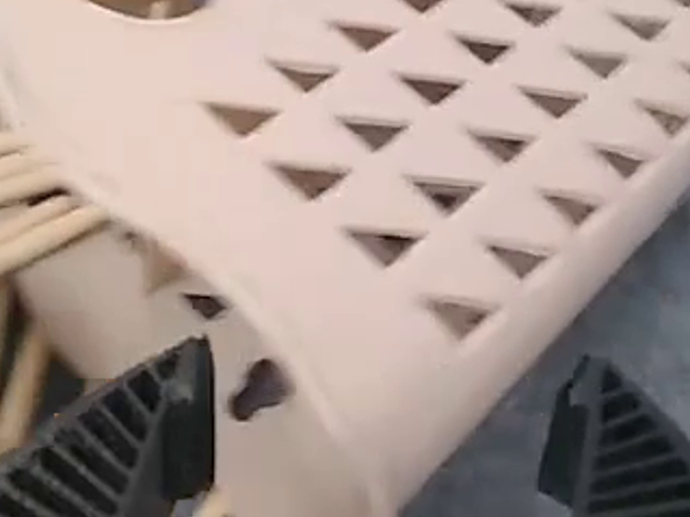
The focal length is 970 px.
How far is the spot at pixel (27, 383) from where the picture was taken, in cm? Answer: 21.0 cm
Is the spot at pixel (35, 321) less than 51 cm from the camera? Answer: yep
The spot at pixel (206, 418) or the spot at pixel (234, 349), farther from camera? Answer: the spot at pixel (234, 349)
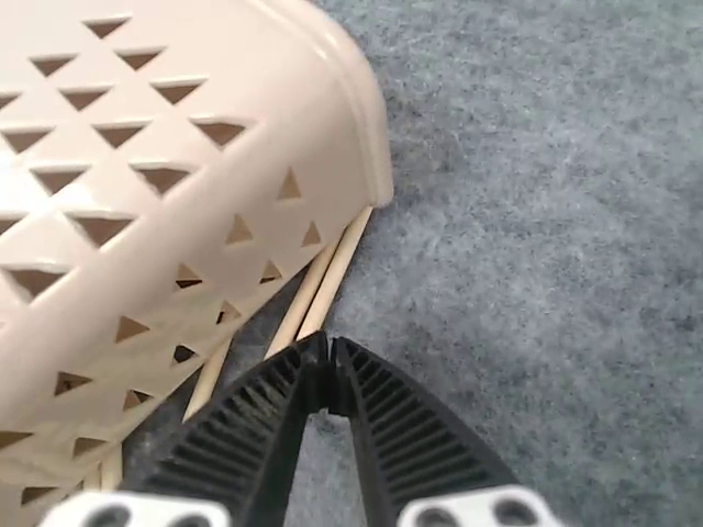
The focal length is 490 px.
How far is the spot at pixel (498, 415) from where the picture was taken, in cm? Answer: 14.6 cm
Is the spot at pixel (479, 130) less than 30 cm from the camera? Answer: yep
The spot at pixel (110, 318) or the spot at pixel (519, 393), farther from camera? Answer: the spot at pixel (519, 393)
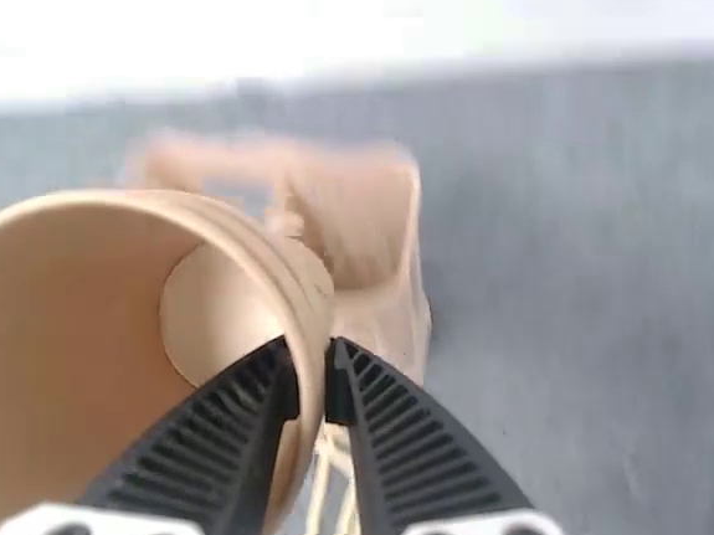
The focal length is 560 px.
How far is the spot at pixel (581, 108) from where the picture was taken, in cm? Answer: 44.0 cm
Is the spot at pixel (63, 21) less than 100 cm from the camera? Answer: yep
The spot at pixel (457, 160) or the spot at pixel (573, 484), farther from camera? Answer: the spot at pixel (457, 160)
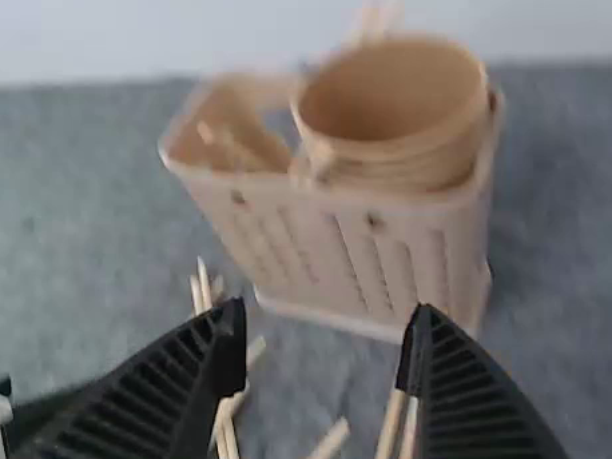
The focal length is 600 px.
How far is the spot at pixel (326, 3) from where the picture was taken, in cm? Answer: 49.2 cm
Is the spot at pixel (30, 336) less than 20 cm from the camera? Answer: nope
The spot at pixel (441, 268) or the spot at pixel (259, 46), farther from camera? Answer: the spot at pixel (259, 46)
